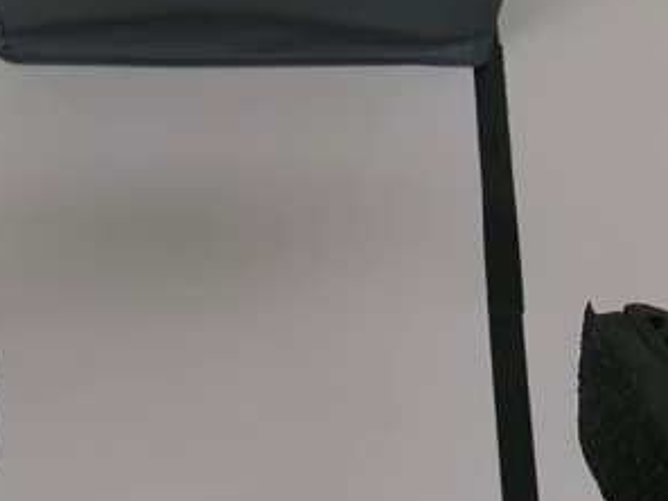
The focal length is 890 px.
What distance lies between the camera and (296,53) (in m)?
0.526

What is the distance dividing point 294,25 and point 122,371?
8.47 inches

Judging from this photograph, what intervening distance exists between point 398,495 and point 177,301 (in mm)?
151

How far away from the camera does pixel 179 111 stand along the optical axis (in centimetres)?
51.9

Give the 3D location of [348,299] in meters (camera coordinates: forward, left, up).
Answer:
(0.469, -0.008, -0.026)

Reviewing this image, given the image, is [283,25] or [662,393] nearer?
[662,393]

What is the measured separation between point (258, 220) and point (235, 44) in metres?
0.109

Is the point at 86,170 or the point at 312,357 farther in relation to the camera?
the point at 86,170

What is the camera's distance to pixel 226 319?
18.16 inches

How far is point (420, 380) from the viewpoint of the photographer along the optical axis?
0.450 meters

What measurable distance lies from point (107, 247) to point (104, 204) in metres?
0.027

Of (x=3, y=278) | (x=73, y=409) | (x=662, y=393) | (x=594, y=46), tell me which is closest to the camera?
(x=662, y=393)

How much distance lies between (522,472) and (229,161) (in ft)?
0.762

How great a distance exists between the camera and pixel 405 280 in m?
0.475

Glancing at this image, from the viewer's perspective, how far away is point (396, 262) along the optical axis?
47.9 centimetres

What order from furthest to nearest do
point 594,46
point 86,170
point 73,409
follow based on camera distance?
point 594,46 → point 86,170 → point 73,409

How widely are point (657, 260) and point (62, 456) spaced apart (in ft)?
1.079

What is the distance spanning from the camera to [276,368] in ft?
1.476

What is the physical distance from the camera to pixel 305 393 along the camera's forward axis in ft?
1.459

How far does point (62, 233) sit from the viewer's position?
48.1 centimetres

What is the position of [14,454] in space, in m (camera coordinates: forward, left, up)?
(0.426, 0.154, -0.099)

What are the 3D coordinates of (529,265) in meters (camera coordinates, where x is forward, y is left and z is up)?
(0.481, -0.106, -0.008)
